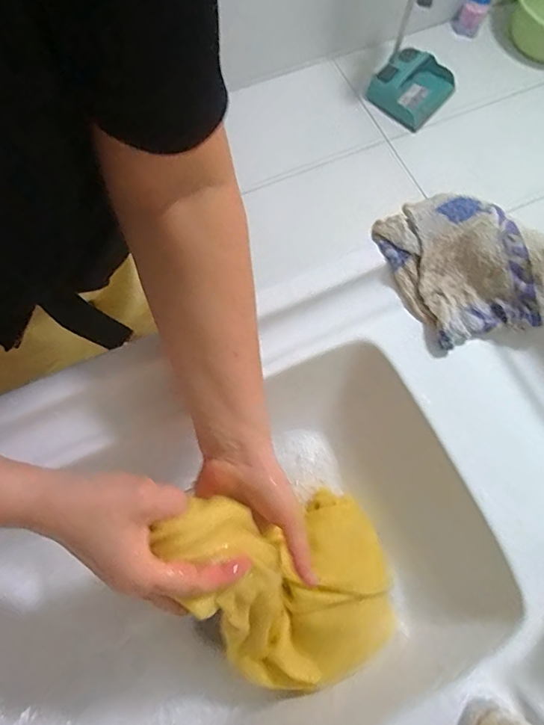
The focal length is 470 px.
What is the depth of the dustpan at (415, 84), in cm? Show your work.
Endpoints: (434, 57), (383, 112)
True size ~ 26.6 cm
Apparent size = sqrt((434 - 383)**2 + (112 - 57)**2) = 75 px
Depth = focal length * true size / apparent size = 470 * 26.6 / 75 = 166.7 cm
